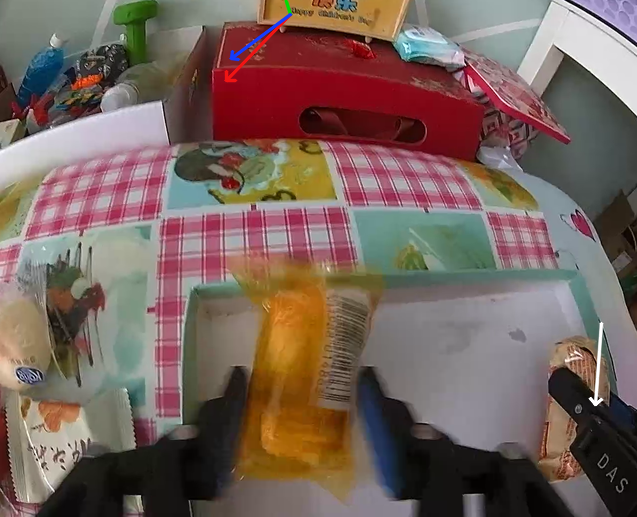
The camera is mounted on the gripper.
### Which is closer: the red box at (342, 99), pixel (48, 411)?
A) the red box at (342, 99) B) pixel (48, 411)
B)

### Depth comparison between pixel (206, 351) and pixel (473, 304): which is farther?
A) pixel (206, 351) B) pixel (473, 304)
B)

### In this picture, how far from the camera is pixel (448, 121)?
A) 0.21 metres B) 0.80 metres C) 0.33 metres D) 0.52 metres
C)

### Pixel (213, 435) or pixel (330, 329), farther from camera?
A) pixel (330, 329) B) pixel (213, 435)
A)

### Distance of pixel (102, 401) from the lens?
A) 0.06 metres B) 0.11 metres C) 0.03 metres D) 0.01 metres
B)

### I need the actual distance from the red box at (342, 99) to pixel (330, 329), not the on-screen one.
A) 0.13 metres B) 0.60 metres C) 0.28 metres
C)

